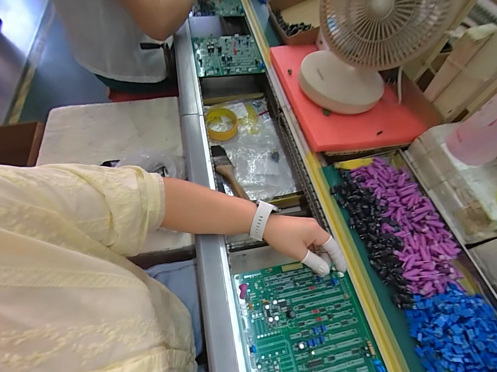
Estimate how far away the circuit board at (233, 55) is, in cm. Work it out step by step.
Endpoints: (195, 58), (260, 52)
Real span ≈ 18.1 cm
Span in the image = √((260 − 195)² + (58 − 52)²) = 65 px
Focal length ≈ 250 px
Distance = focal length × real span / span in the image = 250 × 18.1 / 65 = 69.6 cm
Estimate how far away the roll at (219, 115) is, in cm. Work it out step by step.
Endpoints: (221, 107), (221, 141)
Real span ≈ 9.0 cm
Span in the image = 141 − 107 = 34 px
Distance = focal length × real span / span in the image = 250 × 9.0 / 34 = 66.2 cm
